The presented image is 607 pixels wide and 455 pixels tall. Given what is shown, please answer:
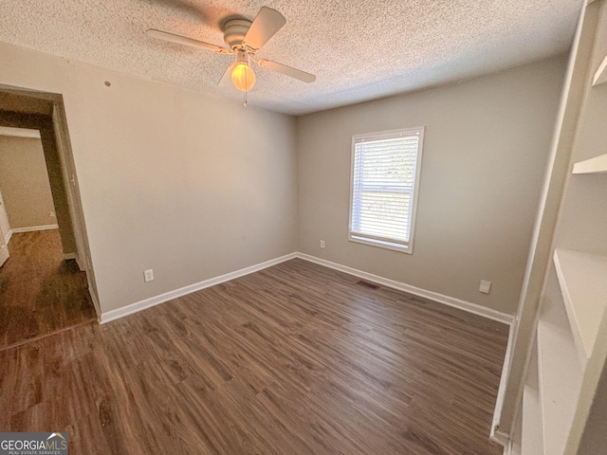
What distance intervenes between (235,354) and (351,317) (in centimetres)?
116

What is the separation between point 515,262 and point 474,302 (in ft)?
1.87

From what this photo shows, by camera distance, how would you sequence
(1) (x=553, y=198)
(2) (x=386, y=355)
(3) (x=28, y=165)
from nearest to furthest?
(1) (x=553, y=198) → (2) (x=386, y=355) → (3) (x=28, y=165)

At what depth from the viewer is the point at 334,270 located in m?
3.67

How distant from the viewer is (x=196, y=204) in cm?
288

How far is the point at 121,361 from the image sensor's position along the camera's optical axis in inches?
72.1

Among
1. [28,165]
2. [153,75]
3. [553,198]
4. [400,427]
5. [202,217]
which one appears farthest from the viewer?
[28,165]

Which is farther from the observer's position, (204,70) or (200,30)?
(204,70)

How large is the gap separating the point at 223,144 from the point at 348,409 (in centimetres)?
296

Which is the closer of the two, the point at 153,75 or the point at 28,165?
the point at 153,75

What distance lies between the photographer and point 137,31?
62.7 inches

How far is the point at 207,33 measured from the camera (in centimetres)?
162

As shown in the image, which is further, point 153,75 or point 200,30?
point 153,75

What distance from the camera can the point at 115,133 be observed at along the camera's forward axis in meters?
2.23

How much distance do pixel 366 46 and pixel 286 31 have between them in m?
0.60

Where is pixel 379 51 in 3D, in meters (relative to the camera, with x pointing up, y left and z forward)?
(1.35, -0.58, 1.81)

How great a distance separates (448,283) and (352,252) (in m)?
1.25

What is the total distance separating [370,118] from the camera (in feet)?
9.90

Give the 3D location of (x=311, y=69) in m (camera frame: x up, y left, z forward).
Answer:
(1.42, -0.07, 2.13)

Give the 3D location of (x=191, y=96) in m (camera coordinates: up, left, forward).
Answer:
(1.47, 1.26, 2.65)

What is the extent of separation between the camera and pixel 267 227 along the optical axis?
374 centimetres

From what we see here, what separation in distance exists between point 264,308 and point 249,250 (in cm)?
115

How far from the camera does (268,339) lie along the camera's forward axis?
2.09 m
